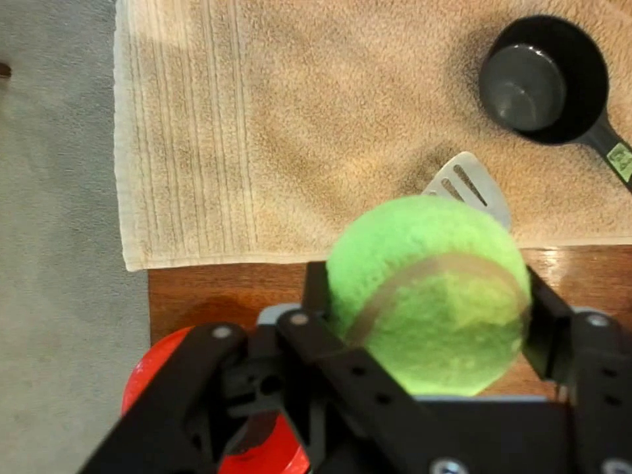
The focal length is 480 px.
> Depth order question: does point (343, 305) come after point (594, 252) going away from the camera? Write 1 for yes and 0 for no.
0
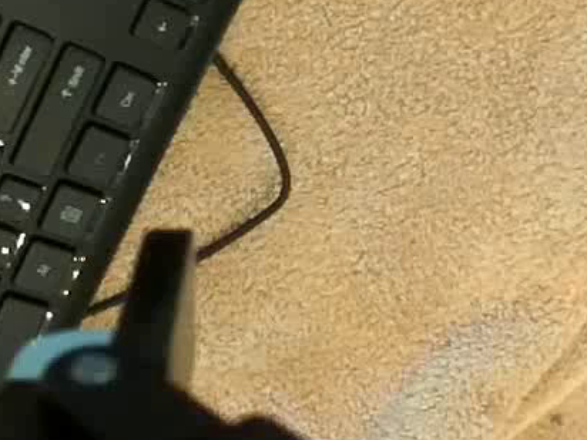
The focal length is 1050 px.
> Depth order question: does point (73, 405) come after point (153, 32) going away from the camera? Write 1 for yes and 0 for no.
0
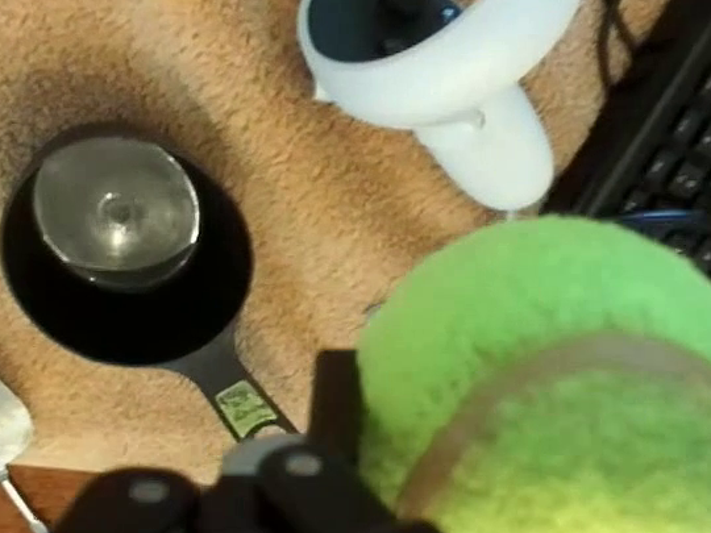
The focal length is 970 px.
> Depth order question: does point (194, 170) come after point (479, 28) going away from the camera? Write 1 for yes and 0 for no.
1
